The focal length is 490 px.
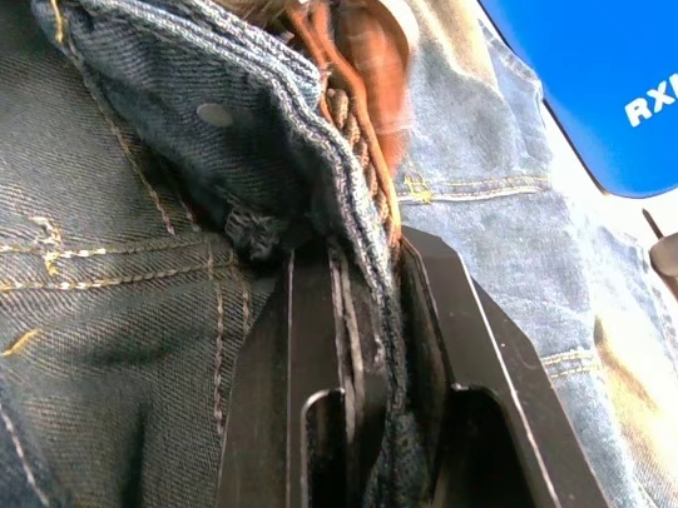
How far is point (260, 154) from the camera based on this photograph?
0.082m

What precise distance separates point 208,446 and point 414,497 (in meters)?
0.038

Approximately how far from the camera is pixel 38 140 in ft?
0.306

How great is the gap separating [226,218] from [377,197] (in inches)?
1.63

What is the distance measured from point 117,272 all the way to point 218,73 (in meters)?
0.042

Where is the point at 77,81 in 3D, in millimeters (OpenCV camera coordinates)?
(-55, -36, 103)

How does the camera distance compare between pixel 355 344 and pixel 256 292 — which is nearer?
pixel 355 344

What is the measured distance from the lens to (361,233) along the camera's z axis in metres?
0.069

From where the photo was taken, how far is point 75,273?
8.5 centimetres

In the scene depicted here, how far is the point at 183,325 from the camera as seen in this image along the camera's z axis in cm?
9.1

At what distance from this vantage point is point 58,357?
0.251ft

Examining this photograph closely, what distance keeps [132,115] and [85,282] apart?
0.030 m

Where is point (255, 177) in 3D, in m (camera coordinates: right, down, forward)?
(-0.015, -0.013, 0.087)

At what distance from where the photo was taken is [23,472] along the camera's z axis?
65mm

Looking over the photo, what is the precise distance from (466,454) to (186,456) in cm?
4.7

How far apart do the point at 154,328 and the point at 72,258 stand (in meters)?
0.019

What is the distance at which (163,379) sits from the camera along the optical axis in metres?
0.087

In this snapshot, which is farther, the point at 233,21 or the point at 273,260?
the point at 273,260

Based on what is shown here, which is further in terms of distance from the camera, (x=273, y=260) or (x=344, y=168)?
(x=273, y=260)

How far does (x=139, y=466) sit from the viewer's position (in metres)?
0.077

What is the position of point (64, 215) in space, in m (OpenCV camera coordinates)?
(-0.050, -0.007, 0.089)
